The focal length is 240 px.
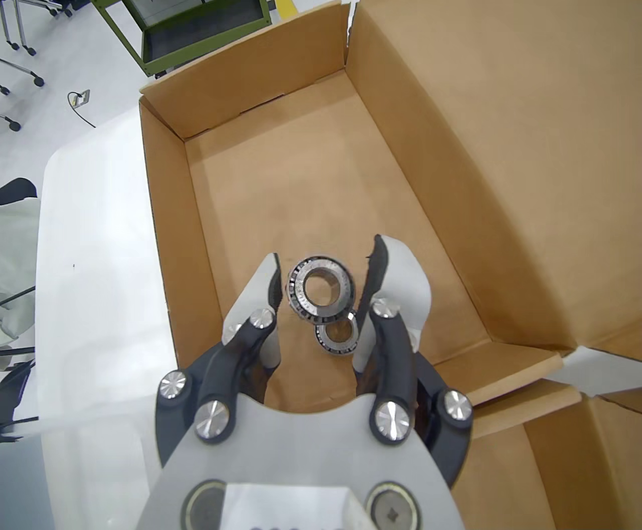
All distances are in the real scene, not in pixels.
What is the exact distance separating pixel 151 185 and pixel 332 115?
179mm

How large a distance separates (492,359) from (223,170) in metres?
0.273

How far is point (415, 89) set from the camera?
0.164 metres

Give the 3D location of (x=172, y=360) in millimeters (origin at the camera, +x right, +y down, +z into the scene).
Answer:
(-131, 96, 211)

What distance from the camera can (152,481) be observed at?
7.34 inches

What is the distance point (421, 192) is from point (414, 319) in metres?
0.138

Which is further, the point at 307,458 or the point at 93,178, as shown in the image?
the point at 93,178

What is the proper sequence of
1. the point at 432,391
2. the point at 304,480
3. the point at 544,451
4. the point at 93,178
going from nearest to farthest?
1. the point at 304,480
2. the point at 432,391
3. the point at 544,451
4. the point at 93,178

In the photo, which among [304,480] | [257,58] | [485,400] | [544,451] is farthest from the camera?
[257,58]

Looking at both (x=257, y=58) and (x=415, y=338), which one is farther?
(x=257, y=58)

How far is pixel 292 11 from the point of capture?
1.101m

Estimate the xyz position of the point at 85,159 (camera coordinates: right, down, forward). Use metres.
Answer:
(-0.307, -0.124, 0.297)

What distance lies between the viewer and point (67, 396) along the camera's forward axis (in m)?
0.219

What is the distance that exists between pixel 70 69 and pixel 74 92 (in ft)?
0.868

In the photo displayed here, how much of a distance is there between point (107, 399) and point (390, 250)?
0.291m

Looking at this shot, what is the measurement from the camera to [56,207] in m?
0.286

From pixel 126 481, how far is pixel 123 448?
2.8 centimetres

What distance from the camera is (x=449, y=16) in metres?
0.155

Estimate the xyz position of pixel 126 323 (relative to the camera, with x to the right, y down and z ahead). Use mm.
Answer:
(-189, 70, 229)

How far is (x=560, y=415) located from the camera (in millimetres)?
115

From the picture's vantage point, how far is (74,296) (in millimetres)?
248

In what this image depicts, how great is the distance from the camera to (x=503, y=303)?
0.143 m
